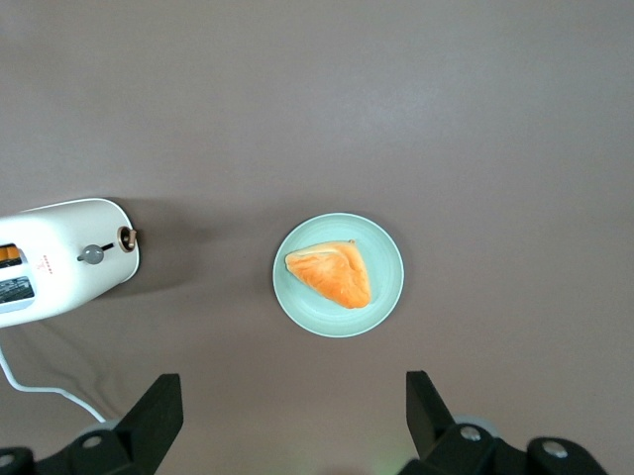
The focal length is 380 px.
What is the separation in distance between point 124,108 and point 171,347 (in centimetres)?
38.6

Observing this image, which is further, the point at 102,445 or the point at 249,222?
the point at 249,222

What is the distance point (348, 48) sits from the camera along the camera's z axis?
1.763ft

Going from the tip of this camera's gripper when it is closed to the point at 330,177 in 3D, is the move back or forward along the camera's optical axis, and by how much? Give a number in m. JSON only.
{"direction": "forward", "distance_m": 0.419}

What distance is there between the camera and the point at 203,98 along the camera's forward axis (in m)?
0.55

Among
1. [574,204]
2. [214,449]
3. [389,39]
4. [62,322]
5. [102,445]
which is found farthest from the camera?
[214,449]

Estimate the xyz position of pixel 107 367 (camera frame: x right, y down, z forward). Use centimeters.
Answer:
(-36.6, 22.2, 64.6)

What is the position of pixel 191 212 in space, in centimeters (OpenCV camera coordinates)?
(-20.0, -4.0, 58.8)

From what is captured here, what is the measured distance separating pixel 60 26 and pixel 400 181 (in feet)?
1.76

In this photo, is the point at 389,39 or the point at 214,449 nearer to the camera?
the point at 389,39

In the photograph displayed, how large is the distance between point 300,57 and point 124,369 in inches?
22.87

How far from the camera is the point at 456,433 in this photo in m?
0.10

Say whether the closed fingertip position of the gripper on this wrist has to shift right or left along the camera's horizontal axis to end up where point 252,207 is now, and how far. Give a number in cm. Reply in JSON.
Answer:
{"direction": "left", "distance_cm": 9.6}

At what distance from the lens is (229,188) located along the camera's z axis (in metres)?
0.58

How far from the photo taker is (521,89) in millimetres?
545

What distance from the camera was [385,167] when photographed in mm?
570

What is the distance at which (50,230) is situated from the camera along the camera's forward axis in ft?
1.44

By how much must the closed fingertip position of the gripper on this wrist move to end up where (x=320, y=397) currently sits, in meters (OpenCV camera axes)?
(0.008, 0.220, 0.497)

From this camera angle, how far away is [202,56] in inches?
21.34

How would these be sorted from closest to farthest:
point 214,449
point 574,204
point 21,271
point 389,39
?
1. point 21,271
2. point 389,39
3. point 574,204
4. point 214,449

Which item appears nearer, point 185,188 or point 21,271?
point 21,271

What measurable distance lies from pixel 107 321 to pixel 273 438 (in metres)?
0.35

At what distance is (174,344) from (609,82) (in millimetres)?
776

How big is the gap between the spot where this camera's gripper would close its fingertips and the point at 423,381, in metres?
0.05

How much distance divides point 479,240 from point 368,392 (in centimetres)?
31.3

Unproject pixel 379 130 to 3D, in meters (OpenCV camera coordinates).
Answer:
(0.086, -0.159, 0.559)

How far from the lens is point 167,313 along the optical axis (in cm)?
62.4
